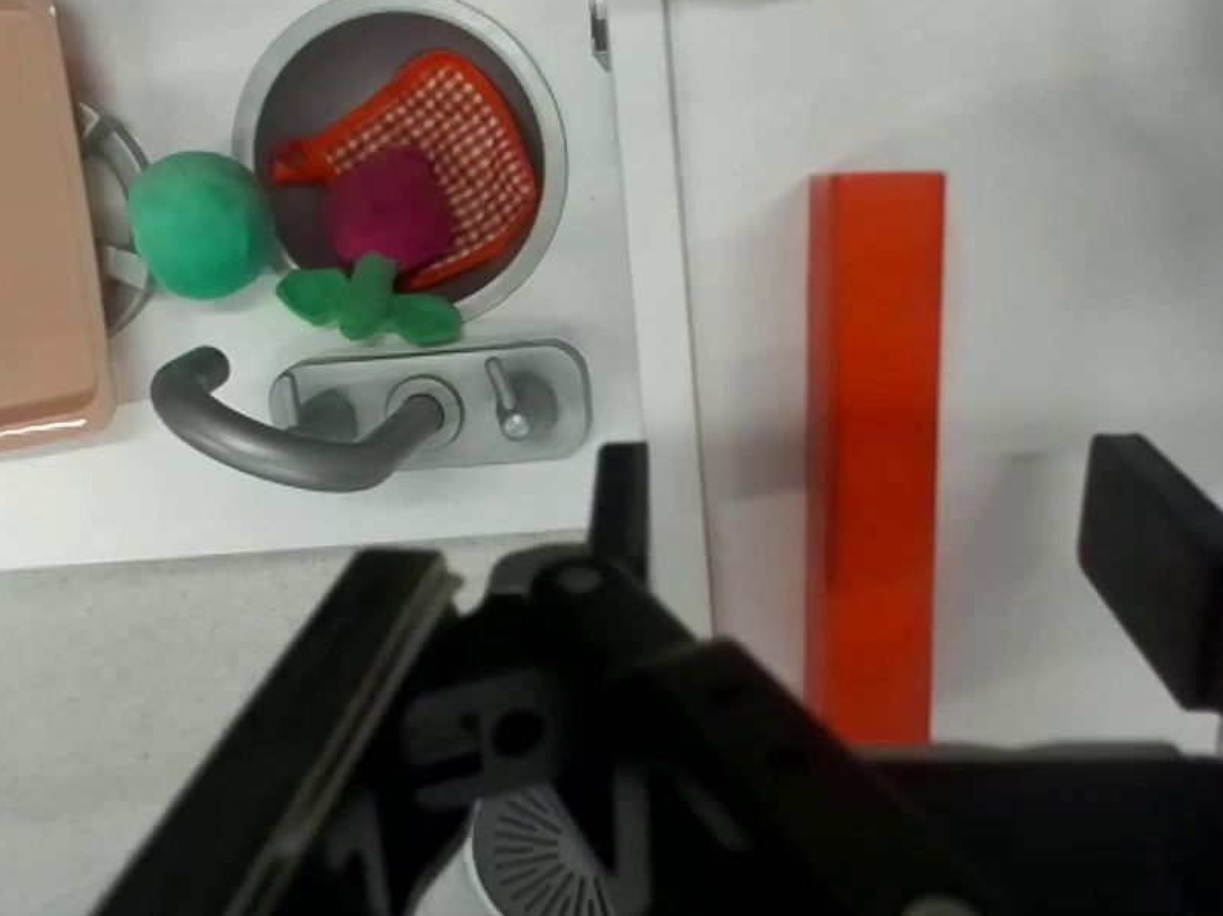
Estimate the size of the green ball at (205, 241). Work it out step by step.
True size ≈ 6.6 cm
Opposite edges: (186, 152), (218, 298)
Size in pixels = sqrt((218 - 186)^2 + (298 - 152)^2) = 149 px
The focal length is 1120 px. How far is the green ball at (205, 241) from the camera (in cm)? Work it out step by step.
Depth = focal length * true size / size in pixels = 1120 * 6.6 / 149 = 49.6 cm
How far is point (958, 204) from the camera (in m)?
0.178
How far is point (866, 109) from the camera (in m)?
0.175
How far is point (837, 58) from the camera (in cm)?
17.3
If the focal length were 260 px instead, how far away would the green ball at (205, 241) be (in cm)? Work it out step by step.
Depth = focal length * true size / size in pixels = 260 * 6.6 / 149 = 11.5 cm
